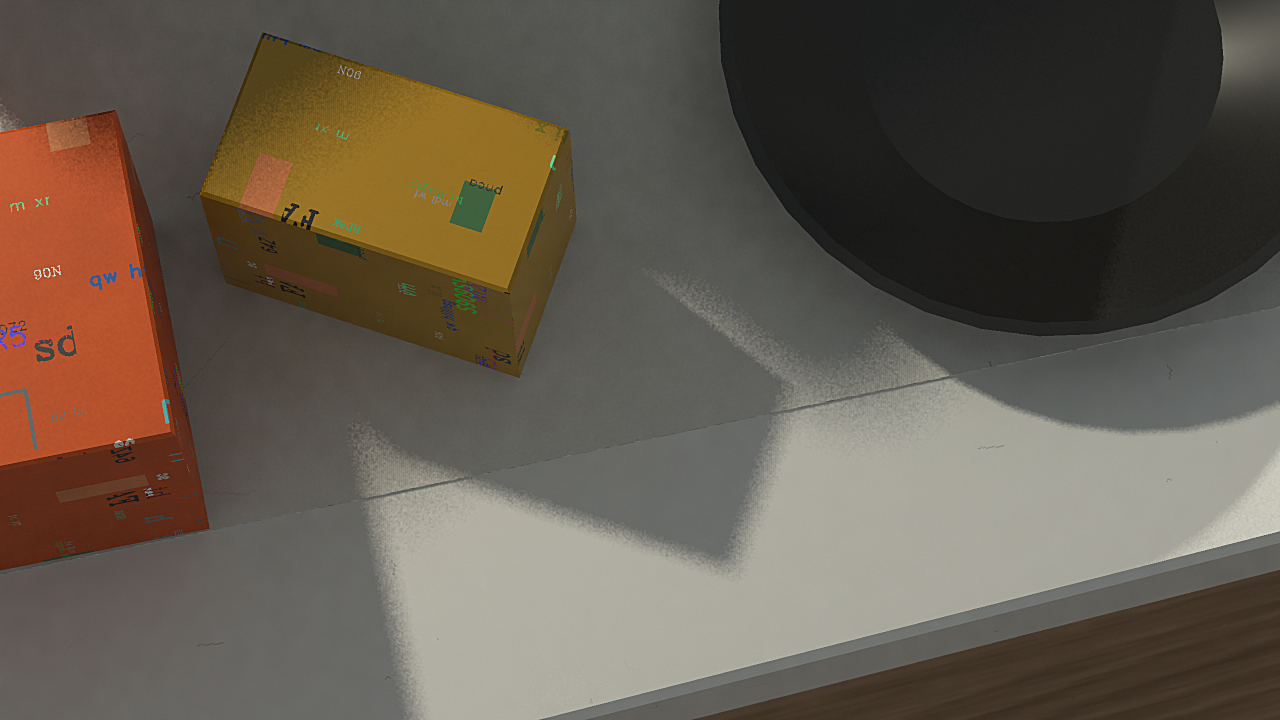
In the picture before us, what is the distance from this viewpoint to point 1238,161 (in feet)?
3.425

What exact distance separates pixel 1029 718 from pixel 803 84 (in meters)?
0.783

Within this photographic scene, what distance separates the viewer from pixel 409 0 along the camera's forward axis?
3.502ft

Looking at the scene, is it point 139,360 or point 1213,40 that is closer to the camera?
point 139,360

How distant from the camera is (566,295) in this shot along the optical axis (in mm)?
1047

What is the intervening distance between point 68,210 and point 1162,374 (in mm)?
237

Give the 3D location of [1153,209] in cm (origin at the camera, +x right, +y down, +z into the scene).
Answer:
(11.0, -3.2, 104.4)

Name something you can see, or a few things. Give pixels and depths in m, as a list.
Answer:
- box (391,204): 0.991 m

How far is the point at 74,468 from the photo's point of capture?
972 millimetres

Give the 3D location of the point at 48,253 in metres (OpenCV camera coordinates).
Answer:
(-0.118, -0.021, 0.975)

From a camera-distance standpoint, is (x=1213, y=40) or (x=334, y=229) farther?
(x=1213, y=40)

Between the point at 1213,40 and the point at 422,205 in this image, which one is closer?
the point at 422,205

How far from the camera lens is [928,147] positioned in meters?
1.052

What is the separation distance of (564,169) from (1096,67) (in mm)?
127

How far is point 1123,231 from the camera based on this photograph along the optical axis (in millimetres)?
1042

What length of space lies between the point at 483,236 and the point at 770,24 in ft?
0.316

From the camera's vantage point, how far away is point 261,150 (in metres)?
0.994

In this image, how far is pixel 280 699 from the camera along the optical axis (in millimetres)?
1022
